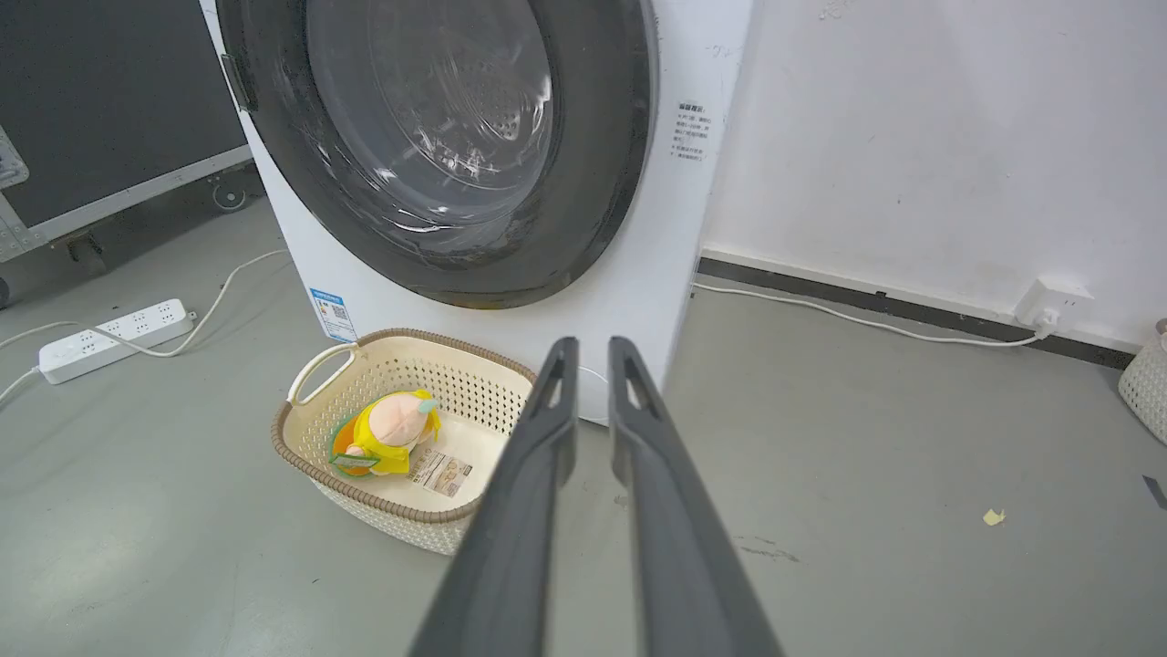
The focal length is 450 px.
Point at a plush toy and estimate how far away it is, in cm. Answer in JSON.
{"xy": [395, 425], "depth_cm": 55.1}
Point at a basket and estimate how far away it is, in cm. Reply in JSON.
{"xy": [403, 359], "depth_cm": 67.6}
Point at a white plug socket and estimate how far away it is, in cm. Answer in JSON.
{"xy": [1059, 302], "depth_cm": 81.1}
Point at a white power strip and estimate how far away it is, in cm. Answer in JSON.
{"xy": [160, 322], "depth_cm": 84.5}
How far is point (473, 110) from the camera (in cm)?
50.2
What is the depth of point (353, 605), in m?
0.514
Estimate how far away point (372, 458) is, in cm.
55.1
